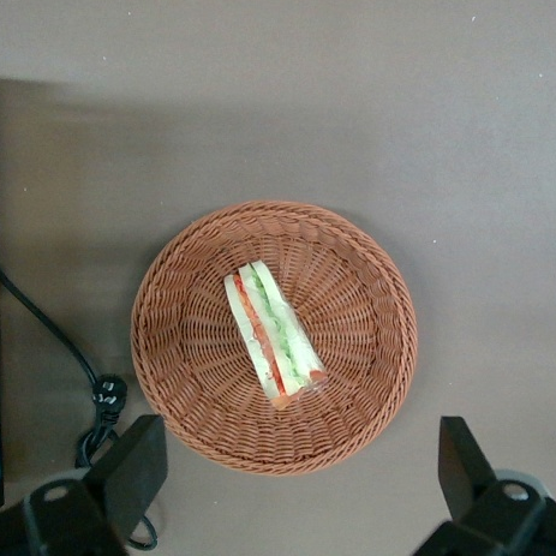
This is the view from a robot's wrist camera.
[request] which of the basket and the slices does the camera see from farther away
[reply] the basket
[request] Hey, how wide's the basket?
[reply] 29.3cm
